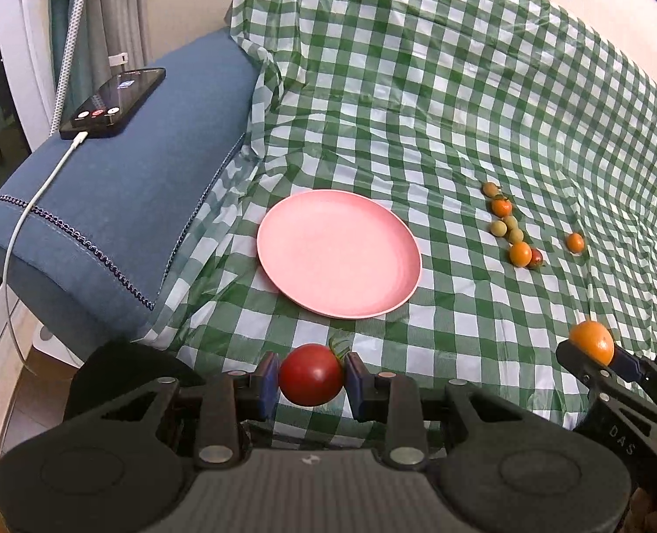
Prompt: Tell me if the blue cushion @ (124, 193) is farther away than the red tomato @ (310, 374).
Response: Yes.

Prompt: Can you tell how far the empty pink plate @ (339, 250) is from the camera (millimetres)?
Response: Roughly 405 millimetres.

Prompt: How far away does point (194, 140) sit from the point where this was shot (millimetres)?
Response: Roughly 330 millimetres.

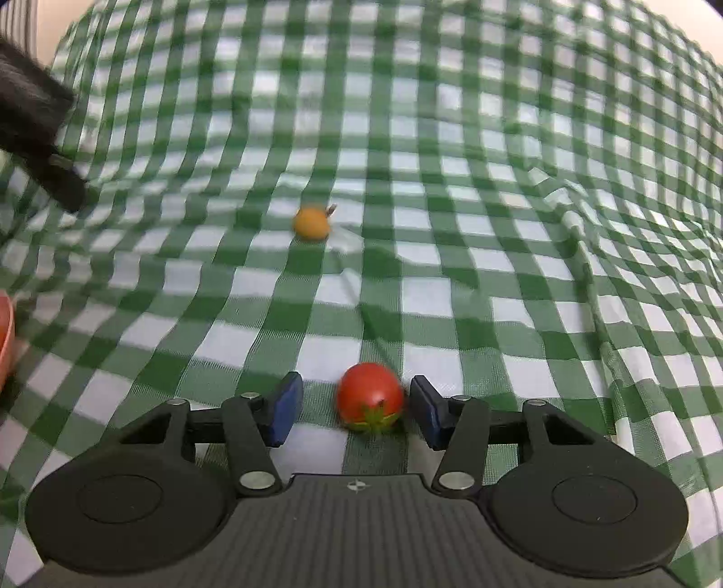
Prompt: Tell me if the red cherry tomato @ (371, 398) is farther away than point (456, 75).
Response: No.

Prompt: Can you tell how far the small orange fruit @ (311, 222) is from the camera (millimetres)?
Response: Roughly 255 millimetres.

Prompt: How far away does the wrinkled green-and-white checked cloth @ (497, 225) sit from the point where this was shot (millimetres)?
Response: Roughly 298 millimetres.

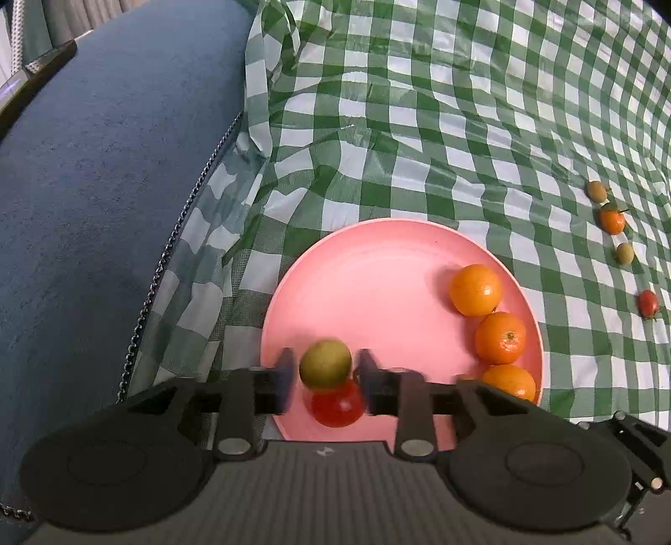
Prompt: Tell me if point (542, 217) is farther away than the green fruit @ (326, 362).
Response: Yes.

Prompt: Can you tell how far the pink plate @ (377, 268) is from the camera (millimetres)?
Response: Roughly 227 millimetres.

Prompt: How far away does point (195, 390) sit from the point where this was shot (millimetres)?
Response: Roughly 83 millimetres.

